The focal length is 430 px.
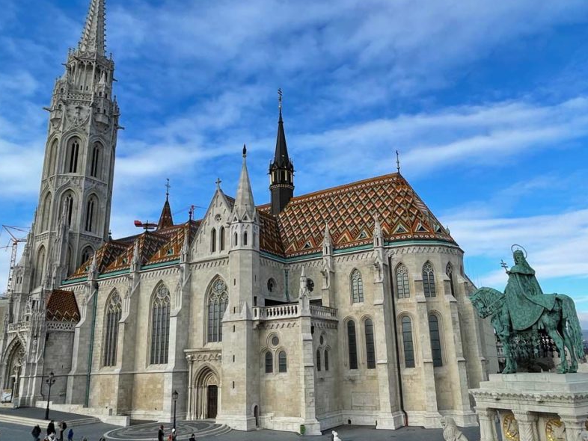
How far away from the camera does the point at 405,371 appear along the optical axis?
87.1 ft

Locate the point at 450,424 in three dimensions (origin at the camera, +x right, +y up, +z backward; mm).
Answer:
(3725, -4849, -9750)

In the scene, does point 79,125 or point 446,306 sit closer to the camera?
point 446,306

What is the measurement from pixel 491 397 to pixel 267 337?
748 inches

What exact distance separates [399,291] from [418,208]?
680 cm

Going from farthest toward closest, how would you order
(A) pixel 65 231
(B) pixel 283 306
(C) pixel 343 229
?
(A) pixel 65 231 → (C) pixel 343 229 → (B) pixel 283 306

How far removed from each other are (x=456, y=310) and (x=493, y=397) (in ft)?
61.4

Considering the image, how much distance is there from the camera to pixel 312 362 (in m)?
24.8

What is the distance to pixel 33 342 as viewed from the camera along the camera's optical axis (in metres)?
34.9

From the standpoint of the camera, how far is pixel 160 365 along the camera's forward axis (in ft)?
105

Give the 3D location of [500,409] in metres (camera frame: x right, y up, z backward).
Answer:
(4.57, -4.19, -9.06)

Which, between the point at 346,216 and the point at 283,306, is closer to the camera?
the point at 283,306

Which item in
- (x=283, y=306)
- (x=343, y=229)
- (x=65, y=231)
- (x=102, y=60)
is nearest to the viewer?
(x=283, y=306)

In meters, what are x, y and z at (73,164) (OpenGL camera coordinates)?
(-24.06, 6.00, -48.16)

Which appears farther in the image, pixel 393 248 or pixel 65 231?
pixel 65 231

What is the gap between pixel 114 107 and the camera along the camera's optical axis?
5264cm

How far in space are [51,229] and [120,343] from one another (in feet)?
62.2

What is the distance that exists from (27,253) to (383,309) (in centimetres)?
3723

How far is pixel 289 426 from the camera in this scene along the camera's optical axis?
79.6 ft

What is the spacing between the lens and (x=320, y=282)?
102ft

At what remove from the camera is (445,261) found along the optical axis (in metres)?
28.5

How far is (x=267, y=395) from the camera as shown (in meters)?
25.8

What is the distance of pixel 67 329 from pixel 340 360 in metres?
24.2
